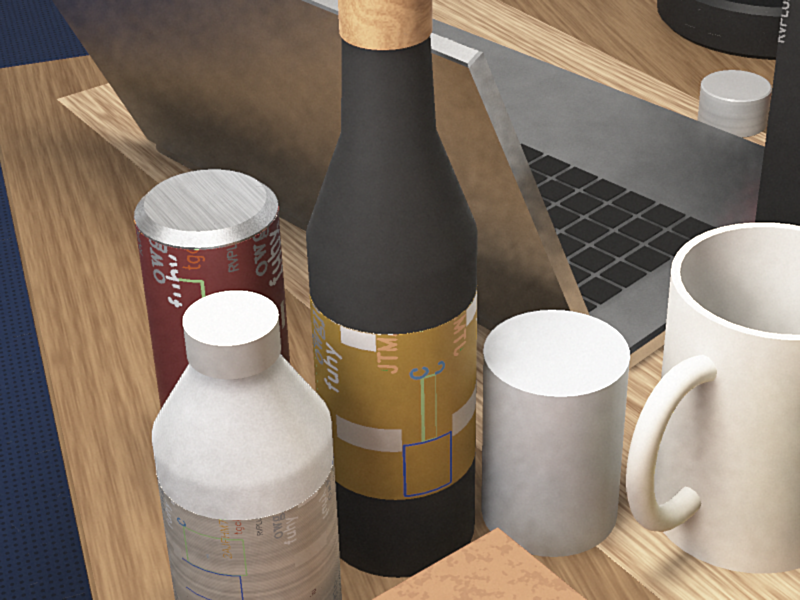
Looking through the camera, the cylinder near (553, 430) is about 0.558 metres away.
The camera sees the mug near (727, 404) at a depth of 0.545 metres.
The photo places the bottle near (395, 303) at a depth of 0.514 metres.
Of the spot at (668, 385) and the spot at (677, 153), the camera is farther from the spot at (677, 153).
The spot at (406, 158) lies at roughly 0.499 metres from the camera.
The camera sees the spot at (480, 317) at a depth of 0.717 metres.
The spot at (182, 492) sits 0.489 metres from the camera.
